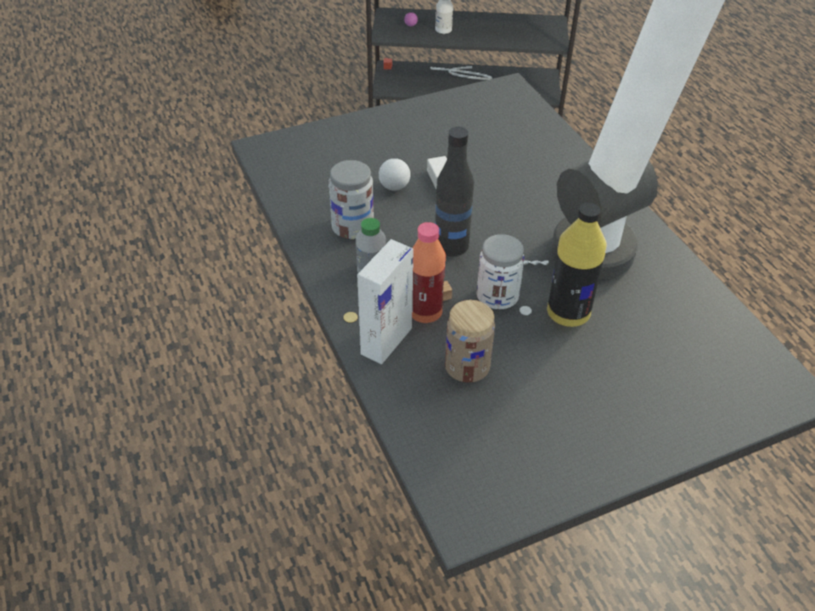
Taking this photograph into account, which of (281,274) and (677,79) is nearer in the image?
(677,79)

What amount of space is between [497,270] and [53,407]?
4.931ft

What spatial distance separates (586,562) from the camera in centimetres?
203.7

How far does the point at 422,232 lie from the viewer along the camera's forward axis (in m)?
1.27

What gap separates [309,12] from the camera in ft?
12.56

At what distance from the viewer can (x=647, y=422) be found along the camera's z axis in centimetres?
124.9

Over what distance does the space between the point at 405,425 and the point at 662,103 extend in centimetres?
56.9

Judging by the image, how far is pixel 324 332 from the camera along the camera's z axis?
1.38 m

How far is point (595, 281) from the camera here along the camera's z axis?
51.87 inches

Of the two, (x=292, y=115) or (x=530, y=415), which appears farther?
(x=292, y=115)

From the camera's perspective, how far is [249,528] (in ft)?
6.86

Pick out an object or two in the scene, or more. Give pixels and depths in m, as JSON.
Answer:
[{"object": "bottle", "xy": [455, 196], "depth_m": 1.391}, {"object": "box", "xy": [385, 300], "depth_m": 1.236}]

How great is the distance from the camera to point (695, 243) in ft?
9.21

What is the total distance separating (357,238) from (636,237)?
0.47 m

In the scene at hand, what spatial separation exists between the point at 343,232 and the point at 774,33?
2982 mm

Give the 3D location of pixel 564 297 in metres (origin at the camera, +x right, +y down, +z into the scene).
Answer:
(0.240, -0.012, 1.336)

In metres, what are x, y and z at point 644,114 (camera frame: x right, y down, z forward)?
(0.329, -0.264, 1.216)
